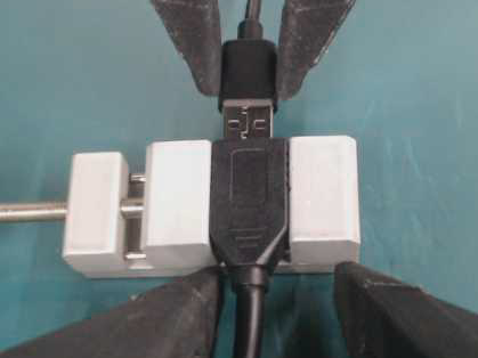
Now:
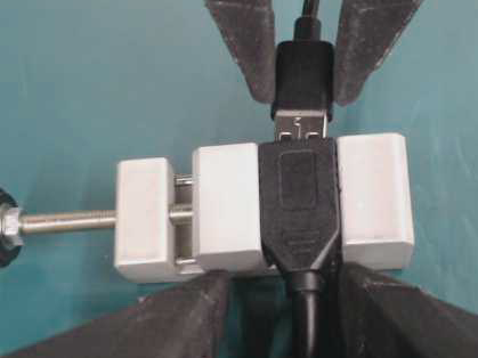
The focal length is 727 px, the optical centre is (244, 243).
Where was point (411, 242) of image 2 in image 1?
[357, 241]
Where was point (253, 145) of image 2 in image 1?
[207, 142]
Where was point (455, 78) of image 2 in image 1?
[409, 80]
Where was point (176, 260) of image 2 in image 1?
[126, 254]
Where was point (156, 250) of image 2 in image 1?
[105, 241]
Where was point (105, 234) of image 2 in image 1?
[55, 225]
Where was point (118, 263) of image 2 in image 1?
[66, 254]
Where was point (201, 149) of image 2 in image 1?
[155, 145]
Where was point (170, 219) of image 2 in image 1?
[121, 213]
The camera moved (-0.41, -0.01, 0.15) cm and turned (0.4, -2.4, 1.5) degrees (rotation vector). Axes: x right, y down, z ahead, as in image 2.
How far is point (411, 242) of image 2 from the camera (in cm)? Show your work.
In image 1: (357, 241)
Lens distortion: small
Corrected for the turn = (357, 241) rotated by (-0.4, 2.4, -1.5) degrees = (388, 243)
Disparity in x = 388 - 411 = -23 px
Pixels from centre = 388 - 244 = 144 px
Depth = (focal length * move right - pixels from centre * move ahead) / disparity = (727 * (-0.41) - 144 * 0.15) / (-23) = (-298.07 - 21.6) / (-23) = -319.67 / (-23) = 13.9 cm
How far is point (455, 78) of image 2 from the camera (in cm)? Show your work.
In image 1: (409, 80)
Lens distortion: small
Corrected for the turn = (409, 80) rotated by (-0.4, 2.4, -1.5) degrees = (437, 79)
Disparity in x = 437 - 455 = -18 px
Pixels from centre = 437 - 244 = 193 px
Depth = (focal length * move right - pixels from centre * move ahead) / disparity = (727 * (-0.41) - 193 * 0.15) / (-18) = (-298.07 - 28.95) / (-18) = -327.02 / (-18) = 18.2 cm
